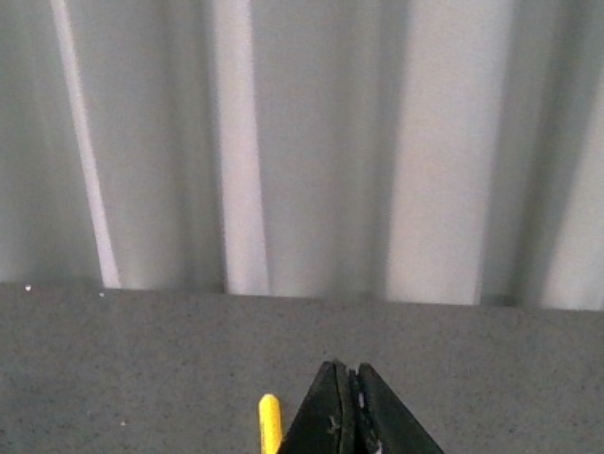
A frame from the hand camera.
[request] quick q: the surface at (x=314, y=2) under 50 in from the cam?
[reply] yep
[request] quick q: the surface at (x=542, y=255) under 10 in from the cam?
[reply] nope
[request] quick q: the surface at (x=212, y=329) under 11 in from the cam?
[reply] nope
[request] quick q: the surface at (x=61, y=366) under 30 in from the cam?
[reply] yep
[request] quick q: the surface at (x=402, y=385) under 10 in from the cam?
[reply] nope
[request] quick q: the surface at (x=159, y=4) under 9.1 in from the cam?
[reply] nope
